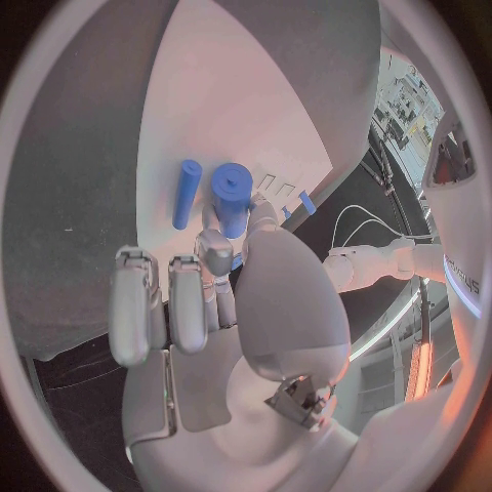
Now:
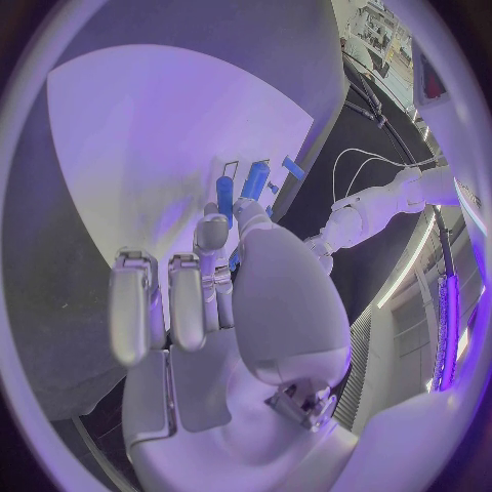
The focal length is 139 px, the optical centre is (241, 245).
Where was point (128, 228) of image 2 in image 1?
[173, 180]
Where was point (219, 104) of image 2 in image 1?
[281, 122]
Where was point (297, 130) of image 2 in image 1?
[319, 171]
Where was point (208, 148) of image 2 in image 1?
[259, 151]
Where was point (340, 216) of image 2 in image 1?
[335, 262]
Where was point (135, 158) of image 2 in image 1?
[212, 122]
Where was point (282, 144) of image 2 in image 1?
[305, 177]
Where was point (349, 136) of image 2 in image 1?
[356, 194]
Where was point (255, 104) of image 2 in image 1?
[301, 135]
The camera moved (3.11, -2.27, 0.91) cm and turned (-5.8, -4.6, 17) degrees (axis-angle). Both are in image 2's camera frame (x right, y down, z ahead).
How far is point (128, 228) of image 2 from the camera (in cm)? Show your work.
Same point in image 1: (173, 180)
Lens distortion: too large to triangulate
Depth ≈ 8.5 cm
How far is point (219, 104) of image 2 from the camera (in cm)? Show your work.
Same point in image 1: (281, 122)
Lens distortion: too large to triangulate
Depth ≈ 8.4 cm
